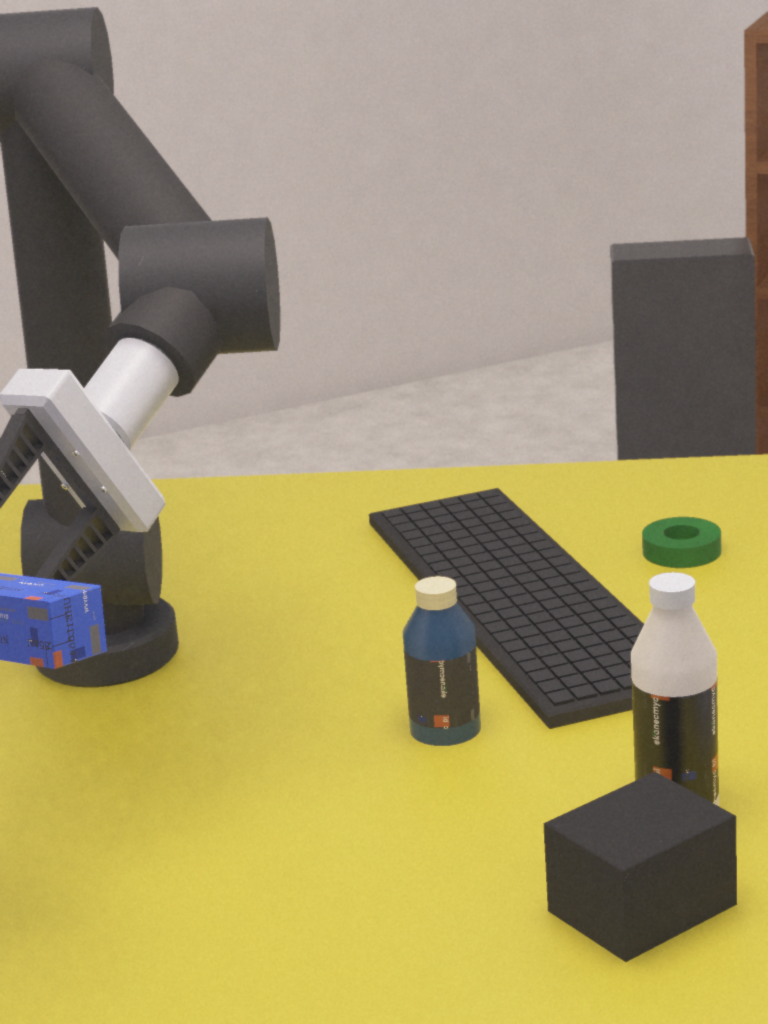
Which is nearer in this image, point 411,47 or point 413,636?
point 413,636

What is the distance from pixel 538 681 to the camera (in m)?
1.64

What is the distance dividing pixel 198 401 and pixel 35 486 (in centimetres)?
249.2

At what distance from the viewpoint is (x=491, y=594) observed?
5.855 ft

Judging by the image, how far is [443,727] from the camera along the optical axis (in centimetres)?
158.1

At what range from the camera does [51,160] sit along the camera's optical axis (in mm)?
1555

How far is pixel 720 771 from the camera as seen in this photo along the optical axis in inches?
60.01

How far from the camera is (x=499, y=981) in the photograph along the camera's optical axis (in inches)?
51.64

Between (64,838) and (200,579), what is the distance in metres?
0.43

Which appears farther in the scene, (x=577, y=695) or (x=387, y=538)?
(x=387, y=538)

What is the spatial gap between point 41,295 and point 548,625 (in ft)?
1.58

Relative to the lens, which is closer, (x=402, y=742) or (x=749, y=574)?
(x=402, y=742)

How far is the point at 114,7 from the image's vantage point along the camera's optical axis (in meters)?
4.26

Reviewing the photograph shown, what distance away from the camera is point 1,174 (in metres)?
4.28

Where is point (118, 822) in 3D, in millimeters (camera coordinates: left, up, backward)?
(190, -222, -1521)

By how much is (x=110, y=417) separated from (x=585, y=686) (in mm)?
454

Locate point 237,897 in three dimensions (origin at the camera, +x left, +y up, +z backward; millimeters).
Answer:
(98, -257, -1420)

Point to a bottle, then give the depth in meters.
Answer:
[441, 667], 1.562 meters
